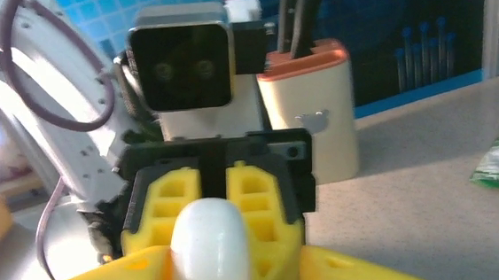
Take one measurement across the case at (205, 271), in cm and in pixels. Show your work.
True size ≈ 1.8 cm
Opposite edges: (173, 273), (250, 270)
Apparent size = sqrt((250 - 173)^2 + (273 - 270)^2) = 77 px
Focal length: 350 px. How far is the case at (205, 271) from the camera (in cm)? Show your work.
Depth = focal length * true size / apparent size = 350 * 1.8 / 77 = 8.2 cm
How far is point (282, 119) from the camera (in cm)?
52.2
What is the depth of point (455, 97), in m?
0.69
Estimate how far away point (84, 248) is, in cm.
61.2
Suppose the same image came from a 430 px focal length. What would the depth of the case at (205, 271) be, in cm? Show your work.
Depth = focal length * true size / apparent size = 430 * 1.8 / 77 = 10.1 cm
